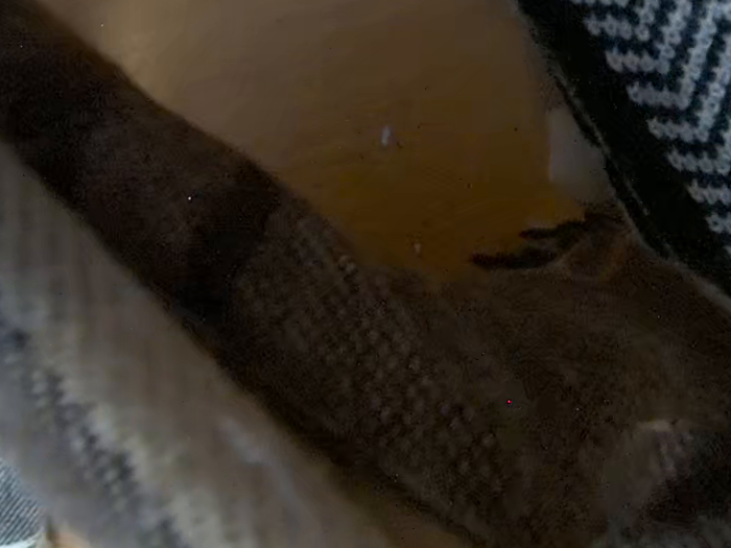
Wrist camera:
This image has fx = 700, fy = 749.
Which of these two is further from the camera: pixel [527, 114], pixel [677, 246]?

Pixel [527, 114]

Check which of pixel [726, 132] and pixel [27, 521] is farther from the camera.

Pixel [27, 521]

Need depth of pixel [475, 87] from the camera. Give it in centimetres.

26.9 cm

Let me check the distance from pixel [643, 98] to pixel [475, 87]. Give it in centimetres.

9.6 cm

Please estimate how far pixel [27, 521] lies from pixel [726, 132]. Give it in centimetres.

34.1 cm

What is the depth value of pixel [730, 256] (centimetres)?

19.3 cm

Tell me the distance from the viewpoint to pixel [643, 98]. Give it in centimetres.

18.3 cm

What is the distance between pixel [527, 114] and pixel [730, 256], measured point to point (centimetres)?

10.0 cm

